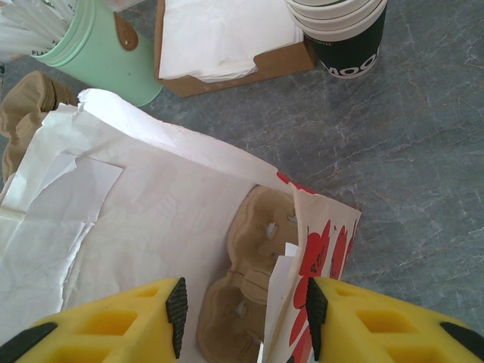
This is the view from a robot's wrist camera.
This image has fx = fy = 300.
Input: If the robot clears objects from right to left in the image, which does it pick first, the brown cup carrier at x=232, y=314 or the green cup?
Output: the brown cup carrier
Input: Suppose a toss meant for the brown cup carrier hit the green cup instead. Did it go wide to the left or right of the target, as seen by the camera?
Output: left
